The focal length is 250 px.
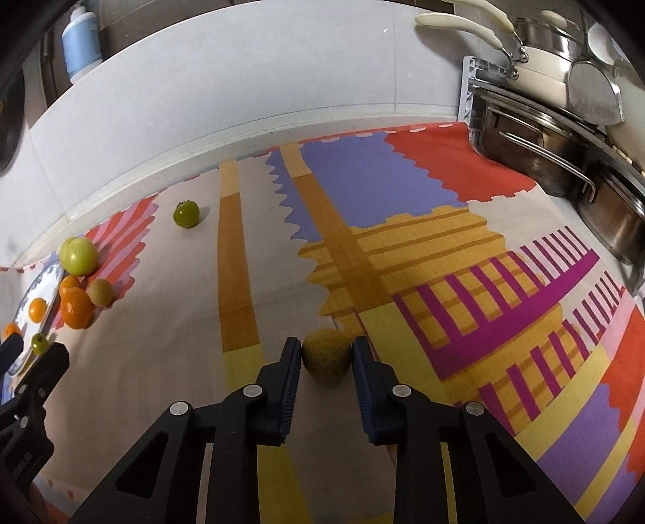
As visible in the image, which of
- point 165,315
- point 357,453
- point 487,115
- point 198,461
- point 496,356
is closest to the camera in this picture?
point 198,461

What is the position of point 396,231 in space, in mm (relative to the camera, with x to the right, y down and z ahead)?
(58, -38, 198)

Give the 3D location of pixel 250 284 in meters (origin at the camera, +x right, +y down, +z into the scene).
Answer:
(-0.055, 0.005, 0.174)

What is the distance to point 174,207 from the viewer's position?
0.863 ft

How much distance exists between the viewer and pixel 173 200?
0.273m

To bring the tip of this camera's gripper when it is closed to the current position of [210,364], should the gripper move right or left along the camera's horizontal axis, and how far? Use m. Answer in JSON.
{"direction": "left", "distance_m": 0.072}

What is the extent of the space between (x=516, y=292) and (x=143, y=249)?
0.357m

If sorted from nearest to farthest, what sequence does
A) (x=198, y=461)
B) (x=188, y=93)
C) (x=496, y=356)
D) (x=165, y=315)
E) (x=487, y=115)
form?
(x=198, y=461)
(x=496, y=356)
(x=165, y=315)
(x=188, y=93)
(x=487, y=115)

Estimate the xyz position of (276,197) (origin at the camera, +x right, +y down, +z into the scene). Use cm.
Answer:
(-5.2, -8.4, 24.8)

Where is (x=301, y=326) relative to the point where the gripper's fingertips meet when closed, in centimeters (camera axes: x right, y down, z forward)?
(-1.6, -0.7, 2.0)

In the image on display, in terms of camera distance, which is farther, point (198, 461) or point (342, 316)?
point (342, 316)

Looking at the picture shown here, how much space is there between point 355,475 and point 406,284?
12.2 cm

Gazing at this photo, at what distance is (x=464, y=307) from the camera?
5.76 inches

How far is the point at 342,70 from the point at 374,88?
2.33 inches

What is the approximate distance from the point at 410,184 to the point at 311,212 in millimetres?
117

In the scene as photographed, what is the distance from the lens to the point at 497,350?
0.123 m

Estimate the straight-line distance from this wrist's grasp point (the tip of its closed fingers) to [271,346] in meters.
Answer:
0.036

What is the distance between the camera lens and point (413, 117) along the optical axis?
319mm

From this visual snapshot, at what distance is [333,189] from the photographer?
0.813 feet

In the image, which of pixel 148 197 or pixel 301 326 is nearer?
pixel 301 326

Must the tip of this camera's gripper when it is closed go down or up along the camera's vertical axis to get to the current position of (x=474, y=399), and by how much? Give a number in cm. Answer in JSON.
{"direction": "down", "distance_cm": 3.1}

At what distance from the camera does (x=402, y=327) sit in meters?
0.142

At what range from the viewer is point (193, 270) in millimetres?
189

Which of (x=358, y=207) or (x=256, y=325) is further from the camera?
(x=358, y=207)

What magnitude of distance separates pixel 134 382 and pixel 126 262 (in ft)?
0.494

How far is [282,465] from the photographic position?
9.6cm

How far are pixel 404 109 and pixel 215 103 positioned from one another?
11.22 inches
